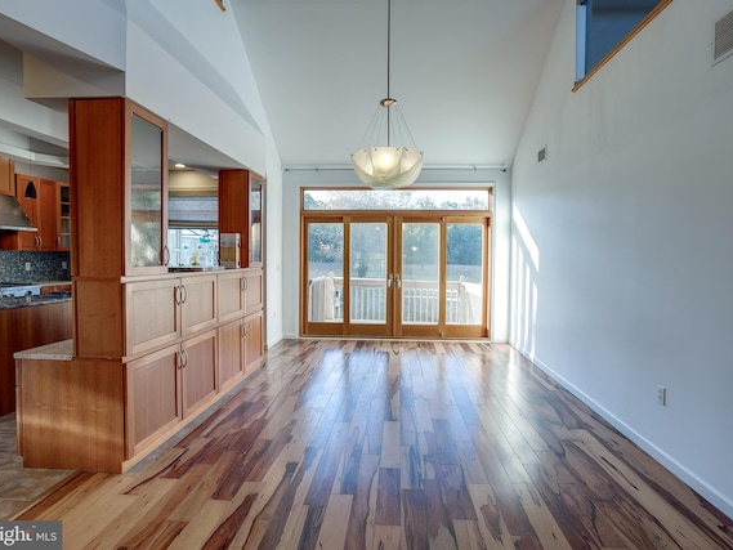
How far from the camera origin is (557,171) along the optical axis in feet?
14.6

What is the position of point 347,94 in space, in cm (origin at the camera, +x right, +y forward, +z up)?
(-24, 526, 234)

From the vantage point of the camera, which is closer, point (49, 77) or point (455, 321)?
point (49, 77)

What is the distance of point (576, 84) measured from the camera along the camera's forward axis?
396 centimetres

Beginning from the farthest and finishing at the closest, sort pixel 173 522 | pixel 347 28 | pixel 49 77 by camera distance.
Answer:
pixel 347 28 > pixel 49 77 > pixel 173 522

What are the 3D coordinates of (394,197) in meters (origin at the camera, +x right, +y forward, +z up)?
(0.47, 6.50, 1.24)

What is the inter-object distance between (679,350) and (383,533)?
2.14 m

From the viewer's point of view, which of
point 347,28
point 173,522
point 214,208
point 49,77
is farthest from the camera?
point 214,208

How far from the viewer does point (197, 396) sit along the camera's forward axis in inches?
137

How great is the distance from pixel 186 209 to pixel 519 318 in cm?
510

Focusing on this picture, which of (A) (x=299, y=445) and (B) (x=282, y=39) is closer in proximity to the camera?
(A) (x=299, y=445)

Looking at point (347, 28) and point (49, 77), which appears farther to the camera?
point (347, 28)

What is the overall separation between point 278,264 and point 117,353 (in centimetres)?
393

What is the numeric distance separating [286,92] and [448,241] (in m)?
3.21

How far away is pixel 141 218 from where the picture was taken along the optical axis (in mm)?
2786

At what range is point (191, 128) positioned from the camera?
11.0 feet

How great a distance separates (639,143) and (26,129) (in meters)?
5.15

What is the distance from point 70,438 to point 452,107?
522 cm

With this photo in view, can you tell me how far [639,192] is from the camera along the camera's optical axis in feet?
9.61

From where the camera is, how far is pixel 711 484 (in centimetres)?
219

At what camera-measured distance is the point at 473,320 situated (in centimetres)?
656

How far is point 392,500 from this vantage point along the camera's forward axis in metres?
2.25

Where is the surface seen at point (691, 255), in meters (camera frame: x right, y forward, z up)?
(2.01, 2.40, 0.12)
